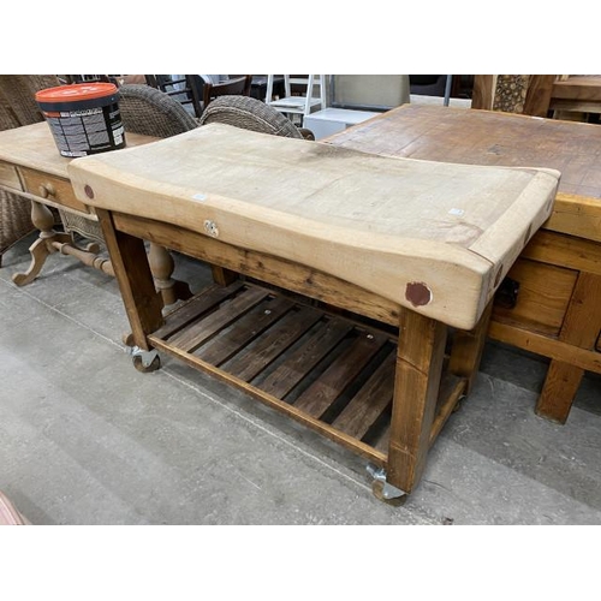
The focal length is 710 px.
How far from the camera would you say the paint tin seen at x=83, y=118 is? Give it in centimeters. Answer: It's roughly 243.8 cm from the lens.
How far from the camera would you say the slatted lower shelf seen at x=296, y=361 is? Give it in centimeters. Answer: It's roughly 244.4 cm from the lens.
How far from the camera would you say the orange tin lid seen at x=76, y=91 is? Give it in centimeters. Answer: It's roughly 248.7 cm from the lens.
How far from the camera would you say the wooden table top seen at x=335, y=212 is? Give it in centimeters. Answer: It's roughly 176.8 cm from the lens.
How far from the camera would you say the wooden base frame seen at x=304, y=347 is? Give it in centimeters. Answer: It's roughly 251.5 cm from the lens.
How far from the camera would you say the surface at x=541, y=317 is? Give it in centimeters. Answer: It's roughly 216.9 cm from the lens.
